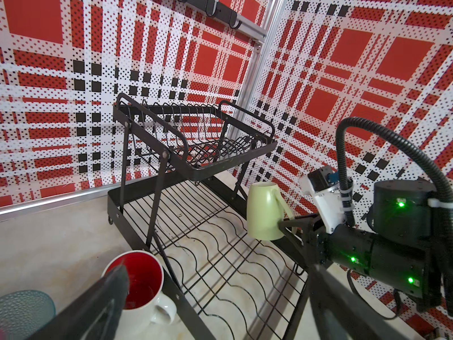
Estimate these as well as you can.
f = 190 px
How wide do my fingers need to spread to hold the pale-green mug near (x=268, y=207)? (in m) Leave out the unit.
0.089
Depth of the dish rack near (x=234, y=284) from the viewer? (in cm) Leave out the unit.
39.3
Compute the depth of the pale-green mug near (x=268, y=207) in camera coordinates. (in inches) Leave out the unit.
15.4
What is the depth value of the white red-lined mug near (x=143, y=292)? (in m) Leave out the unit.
0.324
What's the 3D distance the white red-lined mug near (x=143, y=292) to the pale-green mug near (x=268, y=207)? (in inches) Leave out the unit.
10.6
